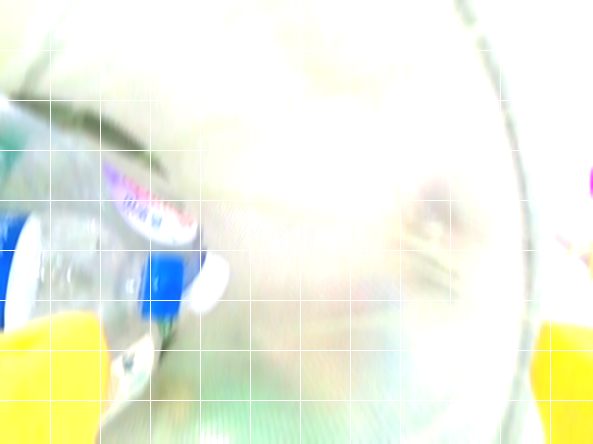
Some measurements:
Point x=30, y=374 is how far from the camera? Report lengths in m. Depth: 0.076m.
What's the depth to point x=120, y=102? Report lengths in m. Depth: 0.374m.
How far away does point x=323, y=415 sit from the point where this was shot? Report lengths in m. I'd say 0.241m.
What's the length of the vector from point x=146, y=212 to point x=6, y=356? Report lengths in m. Looks like 0.222m.
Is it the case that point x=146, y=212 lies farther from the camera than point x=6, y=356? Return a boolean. True
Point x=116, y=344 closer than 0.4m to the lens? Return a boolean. True
